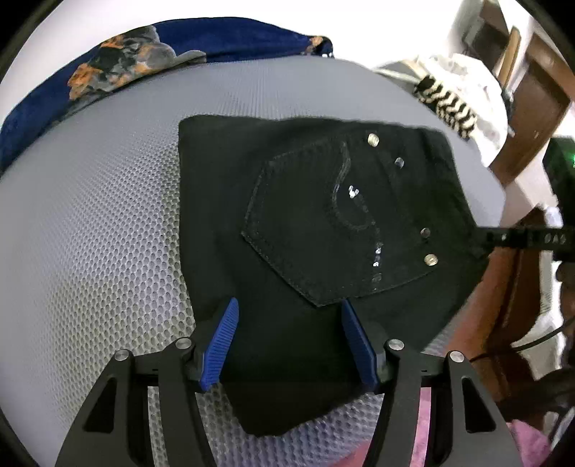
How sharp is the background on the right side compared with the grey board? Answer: Blurrier than the board
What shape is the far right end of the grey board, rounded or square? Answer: Rounded
Now find how far pixel (174, 209) is from the black pants near (309, 223). Give it in cm. Answer: ~10.2 centimeters
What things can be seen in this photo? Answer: A black garment on a grey board, a navy floral cloth, a gripper with blue-edged fingers, and part of another black gripper on the right.
I want to know how far pixel (332, 93) is from the camera. Give it in cm. Answer: ~30.5 centimeters
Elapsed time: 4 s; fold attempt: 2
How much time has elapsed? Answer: The elapsed time is 4 s.
